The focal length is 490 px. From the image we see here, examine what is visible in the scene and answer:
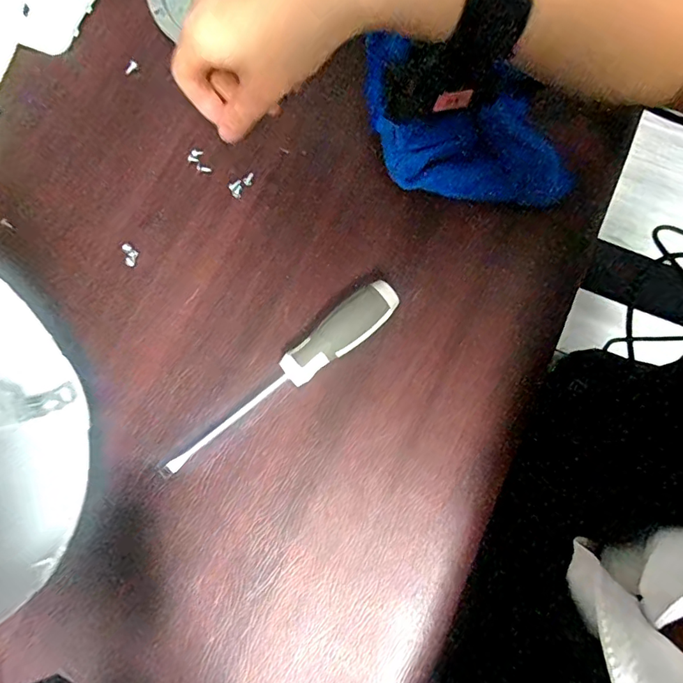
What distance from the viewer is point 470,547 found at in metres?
0.30

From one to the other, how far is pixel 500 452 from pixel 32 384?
301 millimetres

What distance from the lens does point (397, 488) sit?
31.3 centimetres

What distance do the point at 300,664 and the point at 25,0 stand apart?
55.1 centimetres

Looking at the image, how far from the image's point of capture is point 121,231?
368 millimetres

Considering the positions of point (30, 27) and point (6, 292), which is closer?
point (6, 292)

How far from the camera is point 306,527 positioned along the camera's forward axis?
31.0cm

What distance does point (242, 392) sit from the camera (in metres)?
0.33

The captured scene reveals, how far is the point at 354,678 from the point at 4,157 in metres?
0.45

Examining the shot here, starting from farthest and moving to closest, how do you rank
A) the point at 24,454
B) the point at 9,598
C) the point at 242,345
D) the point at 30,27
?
the point at 30,27
the point at 242,345
the point at 24,454
the point at 9,598

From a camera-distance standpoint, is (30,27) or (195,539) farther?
(30,27)

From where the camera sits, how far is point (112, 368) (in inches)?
13.39

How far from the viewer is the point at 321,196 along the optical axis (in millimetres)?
367

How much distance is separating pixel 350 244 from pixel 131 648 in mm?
293

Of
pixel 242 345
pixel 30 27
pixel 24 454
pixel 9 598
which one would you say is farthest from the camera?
pixel 30 27

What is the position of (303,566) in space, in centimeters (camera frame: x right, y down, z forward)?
(-2.3, 13.9, 30.4)

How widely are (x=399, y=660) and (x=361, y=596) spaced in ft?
0.13

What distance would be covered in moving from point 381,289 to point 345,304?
26 mm

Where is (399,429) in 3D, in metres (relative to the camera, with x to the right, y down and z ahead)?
(0.038, 0.057, 0.320)

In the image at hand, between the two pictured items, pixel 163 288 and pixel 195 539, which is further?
pixel 163 288

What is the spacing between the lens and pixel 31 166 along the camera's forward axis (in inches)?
15.30

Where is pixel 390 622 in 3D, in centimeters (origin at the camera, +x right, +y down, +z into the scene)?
(2.9, 16.6, 29.2)

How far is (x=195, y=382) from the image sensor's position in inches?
13.32
